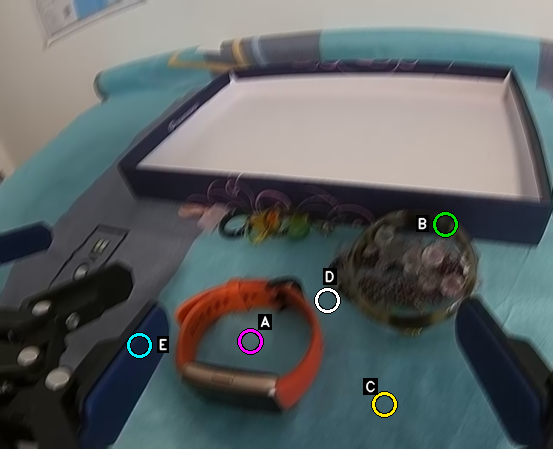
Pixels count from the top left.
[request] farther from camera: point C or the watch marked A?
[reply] The watch marked A.
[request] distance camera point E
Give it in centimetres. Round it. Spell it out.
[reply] Nine centimetres.
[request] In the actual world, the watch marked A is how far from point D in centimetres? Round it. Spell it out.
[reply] Four centimetres.
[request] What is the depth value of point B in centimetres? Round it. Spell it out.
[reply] Sixteen centimetres.
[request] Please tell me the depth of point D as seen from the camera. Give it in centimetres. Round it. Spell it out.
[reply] Seventeen centimetres.
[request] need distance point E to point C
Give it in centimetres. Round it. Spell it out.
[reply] Ten centimetres.
